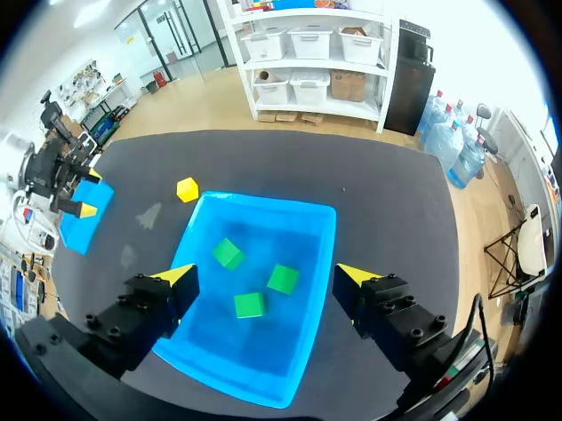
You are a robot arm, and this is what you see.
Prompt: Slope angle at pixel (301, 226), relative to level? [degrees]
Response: 87 degrees

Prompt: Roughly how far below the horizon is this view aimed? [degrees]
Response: 62 degrees

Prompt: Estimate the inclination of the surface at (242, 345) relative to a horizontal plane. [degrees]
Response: 1 degree

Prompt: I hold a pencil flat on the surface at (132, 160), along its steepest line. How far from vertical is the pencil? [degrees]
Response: 90 degrees

